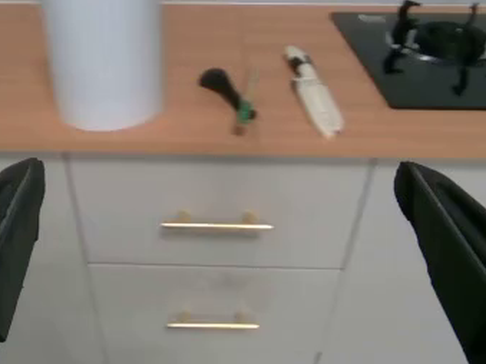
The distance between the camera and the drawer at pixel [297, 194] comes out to 60 cm.
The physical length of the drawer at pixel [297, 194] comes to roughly 36 cm.
